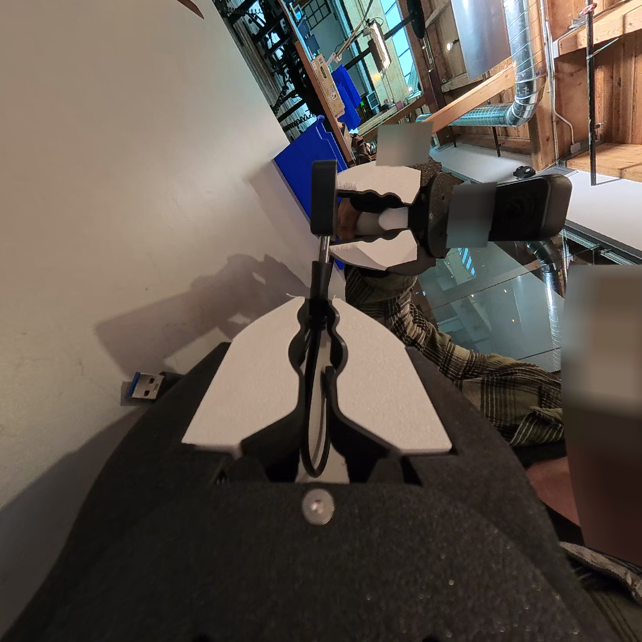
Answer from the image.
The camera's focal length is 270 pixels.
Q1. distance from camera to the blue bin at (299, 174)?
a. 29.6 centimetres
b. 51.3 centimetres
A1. b

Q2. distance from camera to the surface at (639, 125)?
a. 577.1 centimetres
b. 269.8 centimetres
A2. b

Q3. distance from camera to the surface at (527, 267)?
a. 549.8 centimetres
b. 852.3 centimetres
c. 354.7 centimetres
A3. c

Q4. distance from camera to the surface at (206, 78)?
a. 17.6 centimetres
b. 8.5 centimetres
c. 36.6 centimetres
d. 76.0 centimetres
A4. c

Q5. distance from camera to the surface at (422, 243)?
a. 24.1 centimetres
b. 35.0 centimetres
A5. a

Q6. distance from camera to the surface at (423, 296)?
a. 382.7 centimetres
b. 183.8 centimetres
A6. a

